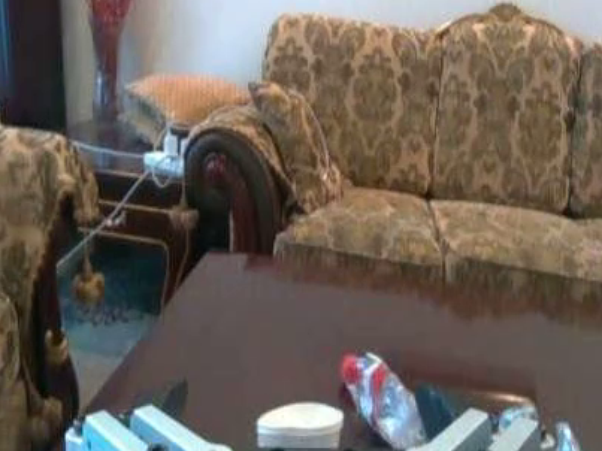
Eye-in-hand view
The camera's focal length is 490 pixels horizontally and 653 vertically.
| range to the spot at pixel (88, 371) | 1.6 meters. |
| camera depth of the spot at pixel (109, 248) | 1.8 meters. |
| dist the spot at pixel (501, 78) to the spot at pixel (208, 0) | 1.3 meters. |
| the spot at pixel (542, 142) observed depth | 1.9 meters. |
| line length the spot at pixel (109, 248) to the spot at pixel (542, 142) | 1.7 meters. |
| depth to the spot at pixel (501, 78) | 1.9 meters. |
